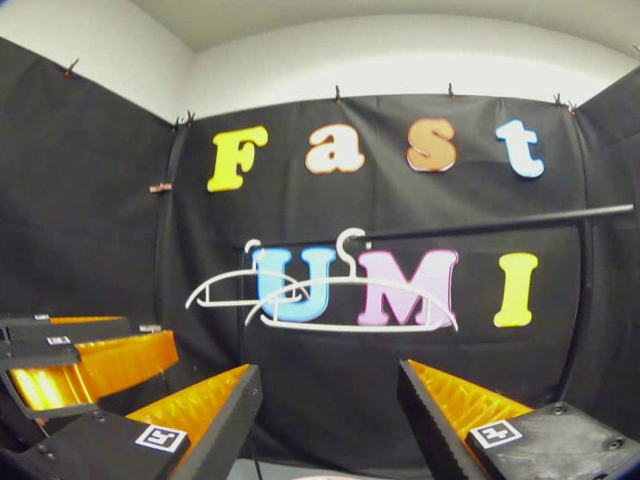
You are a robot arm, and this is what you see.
Is the surface at 284,130 in excess of 600 mm from the lens? True or false?
=> true
Which is closer: the rail @ 473,229, the surface at 441,218?
=> The nearer one is the rail @ 473,229.
Could you check if the surface at 250,153 is closer to the camera than 600 mm? True or false?
=> false
From the camera, how far is the surface at 267,134?
=> About 1180 mm from the camera.
Need depth of the surface at 117,402 from the camera.
=> About 848 mm.
If you measured straight from the surface at 250,153 to the rail @ 473,229 with a ruler, what would you get?
=> roughly 1060 mm
